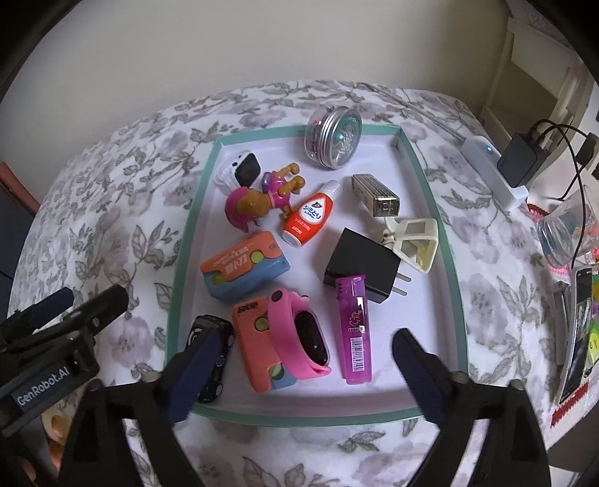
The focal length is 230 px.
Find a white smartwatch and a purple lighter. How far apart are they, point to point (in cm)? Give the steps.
White smartwatch: at (239, 171), depth ≈ 21.4 cm
Purple lighter: at (354, 333), depth ≈ 14.8 cm
Difference across the image ≈ 17.2 cm
Depth difference = 21.4 - 14.8 = 6.6 cm
Total distance = √(difference across the image² + depth difference²) = √(17.2² + 6.6²) = 18.4 cm
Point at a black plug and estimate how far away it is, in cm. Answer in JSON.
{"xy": [361, 262], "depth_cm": 16.4}
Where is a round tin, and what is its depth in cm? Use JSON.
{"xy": [333, 136], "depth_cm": 18.7}
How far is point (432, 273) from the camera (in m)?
0.184
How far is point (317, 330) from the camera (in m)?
0.163
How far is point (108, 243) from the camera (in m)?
0.240
